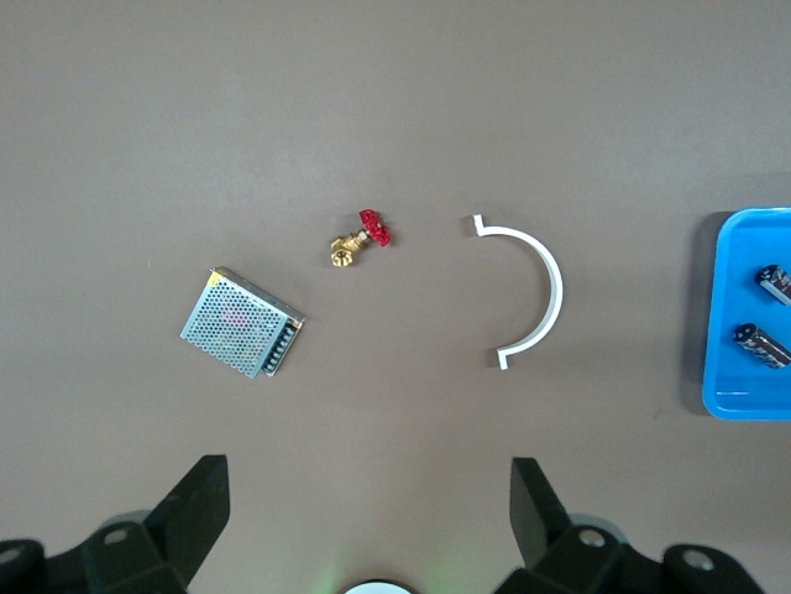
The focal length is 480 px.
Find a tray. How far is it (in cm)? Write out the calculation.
Location: (743, 390)
Edge pixels: (747, 209), (747, 420)
Size in the image = 420 - 209 = 211 px
Real size ~ 26.3 cm
Depth = focal length * real size / size in the image = 480 * 26.3 / 211 = 59.8 cm
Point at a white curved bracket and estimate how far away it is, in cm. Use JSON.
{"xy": [556, 281], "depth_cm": 58.9}
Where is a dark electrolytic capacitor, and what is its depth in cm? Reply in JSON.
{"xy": [748, 334], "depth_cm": 59.1}
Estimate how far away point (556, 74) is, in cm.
56.8
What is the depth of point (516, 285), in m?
0.616
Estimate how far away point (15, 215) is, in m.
0.631
